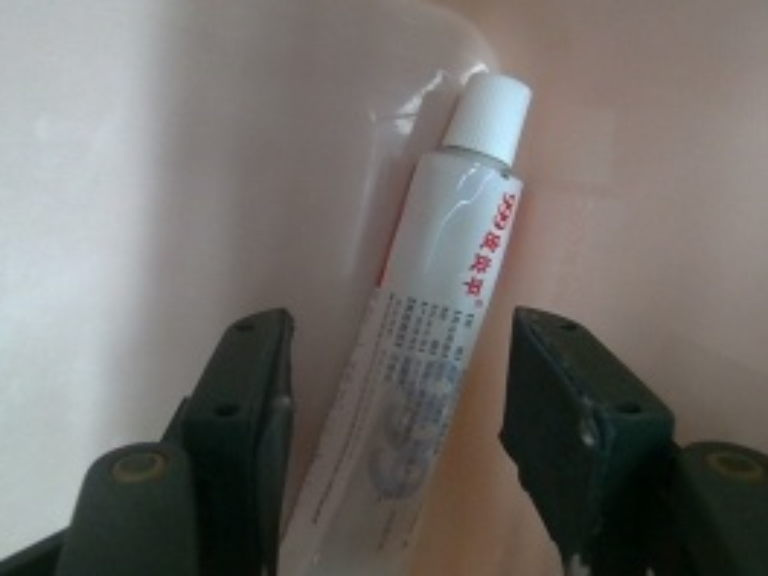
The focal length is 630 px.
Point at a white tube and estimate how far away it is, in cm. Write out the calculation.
Position in the image: (420, 350)
Edge pixels: (352, 352), (461, 391)
Span in the image = sqrt((461 - 352)^2 + (391 - 352)^2) = 116 px
True span ≈ 2.5 cm
Depth = focal length * true span / span in the image = 630 * 2.5 / 116 = 13.6 cm
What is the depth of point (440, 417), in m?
0.136
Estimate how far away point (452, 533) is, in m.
0.150
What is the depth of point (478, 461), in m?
0.146
